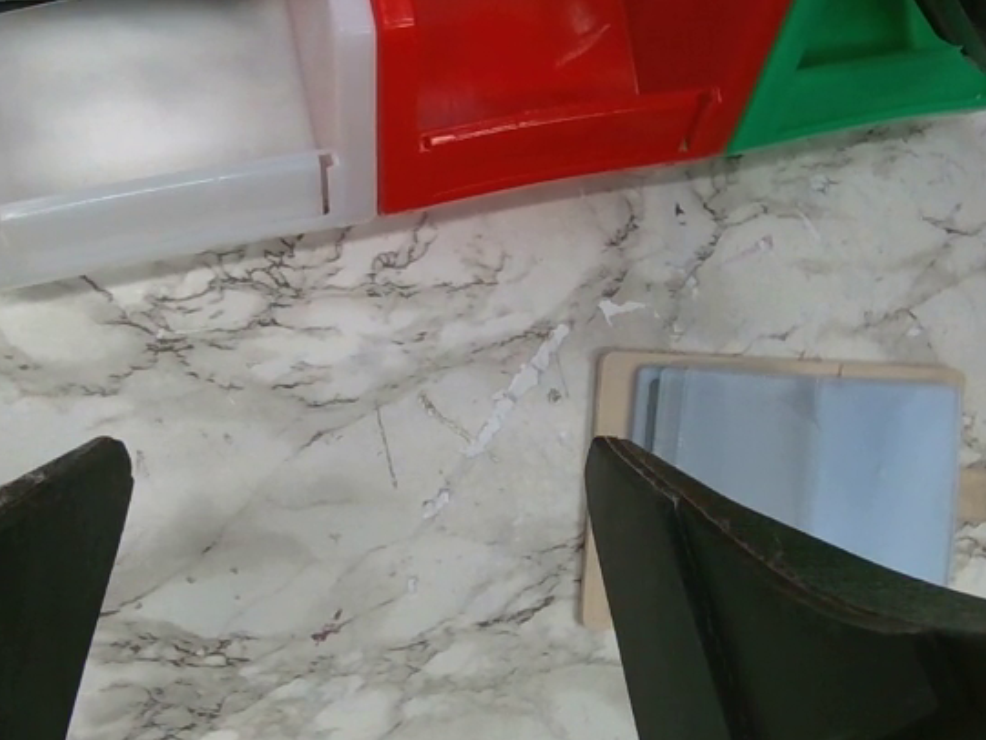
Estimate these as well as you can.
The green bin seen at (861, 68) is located 219 mm from the end effector's fingertips.
